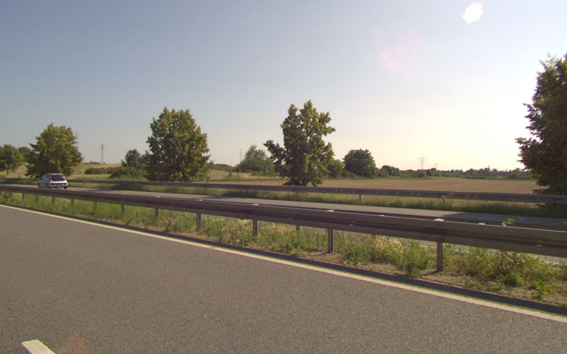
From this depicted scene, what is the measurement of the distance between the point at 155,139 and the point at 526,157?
28959mm

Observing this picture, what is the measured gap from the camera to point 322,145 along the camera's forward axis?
25872 millimetres

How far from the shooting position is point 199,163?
36471 millimetres

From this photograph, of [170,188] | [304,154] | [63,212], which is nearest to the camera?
[63,212]

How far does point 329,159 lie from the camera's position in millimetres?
25360

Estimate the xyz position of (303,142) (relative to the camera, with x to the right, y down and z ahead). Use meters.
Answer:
(1.41, -2.37, 27.58)

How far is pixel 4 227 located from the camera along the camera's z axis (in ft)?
33.7

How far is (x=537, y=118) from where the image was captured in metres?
16.4

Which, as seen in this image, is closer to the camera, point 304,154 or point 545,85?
point 545,85

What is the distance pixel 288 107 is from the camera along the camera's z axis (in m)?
26.9

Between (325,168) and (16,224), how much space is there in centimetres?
1848

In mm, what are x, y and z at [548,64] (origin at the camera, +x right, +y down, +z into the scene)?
(11415, -4723, 16907)

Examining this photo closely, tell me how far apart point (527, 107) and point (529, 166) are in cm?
253

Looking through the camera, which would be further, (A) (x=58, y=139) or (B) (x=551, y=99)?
(A) (x=58, y=139)

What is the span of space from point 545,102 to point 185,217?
47.0 ft

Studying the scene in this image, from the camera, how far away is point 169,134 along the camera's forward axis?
115 feet

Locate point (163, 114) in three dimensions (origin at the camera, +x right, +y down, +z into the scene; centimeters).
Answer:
(-1102, -558, 3587)

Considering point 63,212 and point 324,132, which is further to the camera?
point 324,132

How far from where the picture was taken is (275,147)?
25485 mm

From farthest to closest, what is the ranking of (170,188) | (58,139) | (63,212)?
(58,139) → (170,188) → (63,212)

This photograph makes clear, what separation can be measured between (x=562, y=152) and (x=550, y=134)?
1.12m

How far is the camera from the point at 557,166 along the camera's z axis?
53.2 feet

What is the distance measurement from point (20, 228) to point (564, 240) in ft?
36.9
